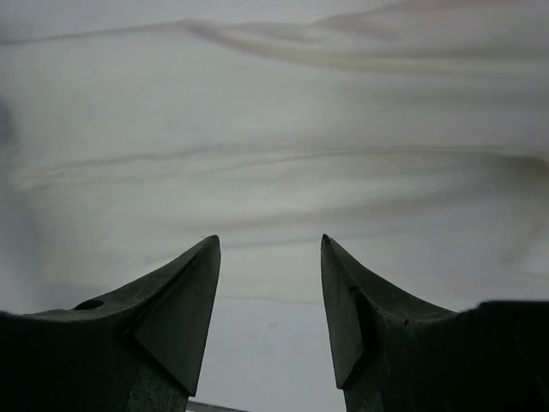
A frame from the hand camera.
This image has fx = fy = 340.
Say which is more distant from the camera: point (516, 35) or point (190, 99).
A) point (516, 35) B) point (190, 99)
B
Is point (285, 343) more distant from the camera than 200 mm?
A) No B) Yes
B
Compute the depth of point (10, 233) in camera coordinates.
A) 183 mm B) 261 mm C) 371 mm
C
